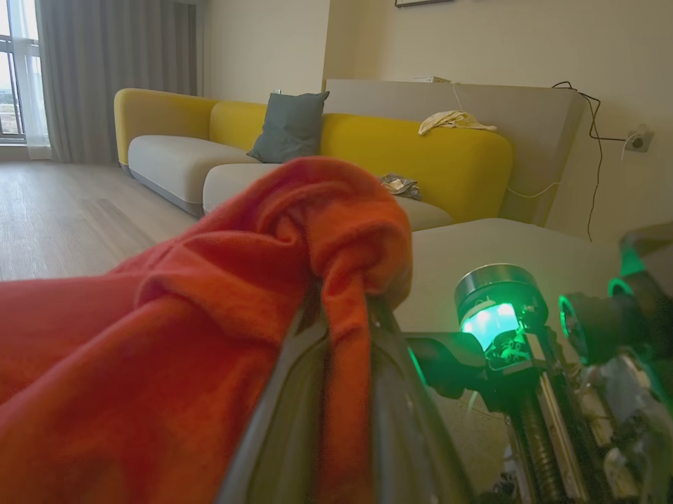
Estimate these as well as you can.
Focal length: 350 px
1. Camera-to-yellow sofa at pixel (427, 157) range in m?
about 1.43 m
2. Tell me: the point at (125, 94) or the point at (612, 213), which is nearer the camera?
the point at (612, 213)
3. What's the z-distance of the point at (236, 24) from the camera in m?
about 2.76 m
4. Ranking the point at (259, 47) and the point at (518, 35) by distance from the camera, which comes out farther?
the point at (259, 47)
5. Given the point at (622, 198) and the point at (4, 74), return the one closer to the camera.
the point at (622, 198)
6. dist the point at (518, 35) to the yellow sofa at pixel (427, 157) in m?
about 0.80 m
